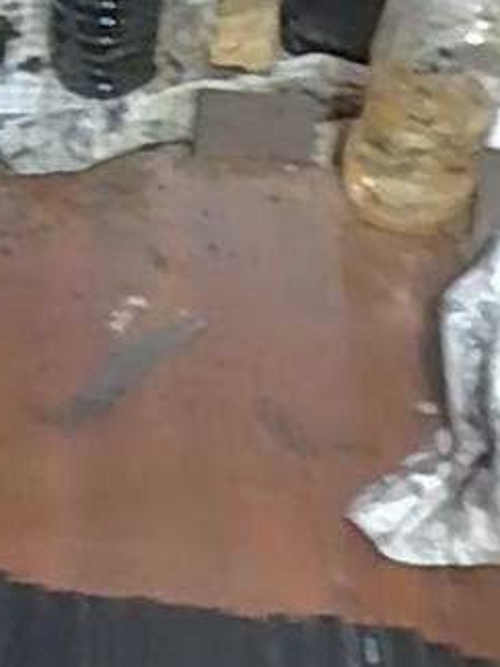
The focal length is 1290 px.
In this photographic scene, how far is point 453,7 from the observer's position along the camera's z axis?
0.594 metres

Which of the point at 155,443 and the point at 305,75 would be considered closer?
the point at 155,443

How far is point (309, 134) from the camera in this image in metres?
0.744

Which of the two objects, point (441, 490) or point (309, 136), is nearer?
point (441, 490)

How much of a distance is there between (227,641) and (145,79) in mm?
389

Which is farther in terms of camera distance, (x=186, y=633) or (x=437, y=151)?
(x=437, y=151)

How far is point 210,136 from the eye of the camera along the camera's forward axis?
737mm

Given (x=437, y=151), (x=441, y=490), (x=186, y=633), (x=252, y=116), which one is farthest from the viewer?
(x=252, y=116)

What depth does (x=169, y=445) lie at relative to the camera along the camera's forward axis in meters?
0.617

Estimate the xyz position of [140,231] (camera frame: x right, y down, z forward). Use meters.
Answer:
(-0.060, -0.056, 0.698)

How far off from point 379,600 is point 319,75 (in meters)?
0.342

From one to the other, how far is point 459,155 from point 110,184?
7.62 inches

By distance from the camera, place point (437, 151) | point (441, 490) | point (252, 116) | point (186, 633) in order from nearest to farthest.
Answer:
point (186, 633), point (441, 490), point (437, 151), point (252, 116)

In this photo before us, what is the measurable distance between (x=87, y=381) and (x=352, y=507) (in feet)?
0.468

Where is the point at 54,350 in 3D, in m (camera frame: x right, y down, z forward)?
(-0.098, 0.009, 0.639)

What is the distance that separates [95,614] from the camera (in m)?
0.514

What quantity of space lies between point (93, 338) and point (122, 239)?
0.070 meters

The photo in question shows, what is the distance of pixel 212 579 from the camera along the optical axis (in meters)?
0.574

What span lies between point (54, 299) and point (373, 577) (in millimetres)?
215

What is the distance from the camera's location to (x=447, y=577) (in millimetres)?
596

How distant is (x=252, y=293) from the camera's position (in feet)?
2.258

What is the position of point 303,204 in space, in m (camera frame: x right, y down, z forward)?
(0.030, -0.073, 0.733)

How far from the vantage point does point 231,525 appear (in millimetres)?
596
